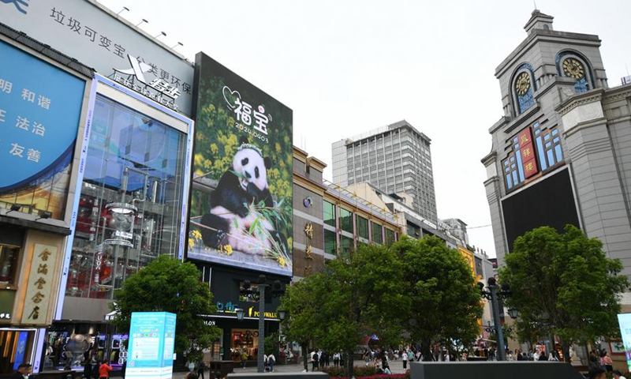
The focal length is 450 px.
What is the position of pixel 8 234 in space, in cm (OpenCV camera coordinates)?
(-1622, 235, 2352)

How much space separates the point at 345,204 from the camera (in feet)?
193

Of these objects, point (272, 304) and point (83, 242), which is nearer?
point (83, 242)

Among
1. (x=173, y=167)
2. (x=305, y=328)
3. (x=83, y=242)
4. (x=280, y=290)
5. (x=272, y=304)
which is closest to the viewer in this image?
(x=280, y=290)

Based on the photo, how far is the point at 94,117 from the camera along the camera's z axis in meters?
30.4

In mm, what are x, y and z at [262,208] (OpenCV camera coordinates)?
(-5050, 1758, 42250)

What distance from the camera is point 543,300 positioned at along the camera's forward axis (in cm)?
2650

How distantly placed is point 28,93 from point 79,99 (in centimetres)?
312

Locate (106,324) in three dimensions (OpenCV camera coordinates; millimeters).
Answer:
(-13927, 9030, 29734)

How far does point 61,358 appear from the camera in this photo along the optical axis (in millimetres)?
27500

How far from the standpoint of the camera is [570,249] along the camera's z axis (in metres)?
24.8

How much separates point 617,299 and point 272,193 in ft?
95.7

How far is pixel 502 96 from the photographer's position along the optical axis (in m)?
49.7

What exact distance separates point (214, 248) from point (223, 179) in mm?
6133

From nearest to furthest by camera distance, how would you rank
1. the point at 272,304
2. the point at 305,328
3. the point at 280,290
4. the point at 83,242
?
the point at 280,290 < the point at 305,328 < the point at 83,242 < the point at 272,304

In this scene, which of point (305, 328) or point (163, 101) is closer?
point (305, 328)

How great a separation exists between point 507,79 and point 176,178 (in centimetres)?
3655

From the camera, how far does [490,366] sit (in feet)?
38.0

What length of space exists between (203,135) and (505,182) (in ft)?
102

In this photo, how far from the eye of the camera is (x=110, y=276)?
29.8 metres

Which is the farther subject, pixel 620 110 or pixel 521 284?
pixel 620 110

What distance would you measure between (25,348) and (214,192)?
1795 cm

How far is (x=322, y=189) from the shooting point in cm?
5384
